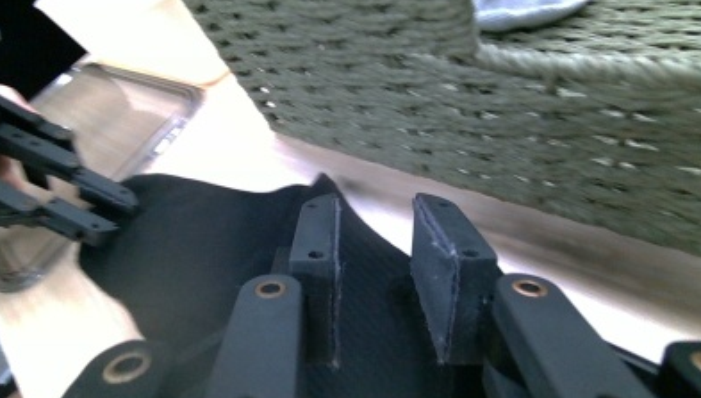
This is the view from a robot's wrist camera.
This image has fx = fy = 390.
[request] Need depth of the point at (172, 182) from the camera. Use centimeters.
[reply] About 24.8 centimeters.
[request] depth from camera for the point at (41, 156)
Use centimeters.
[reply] The depth is 22.7 centimeters.
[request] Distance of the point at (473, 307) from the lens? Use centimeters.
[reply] Close to 7.6 centimeters.
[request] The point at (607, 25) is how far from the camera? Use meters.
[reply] Approximately 0.201 meters.
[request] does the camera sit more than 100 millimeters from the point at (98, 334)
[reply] yes
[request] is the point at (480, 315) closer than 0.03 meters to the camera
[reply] no
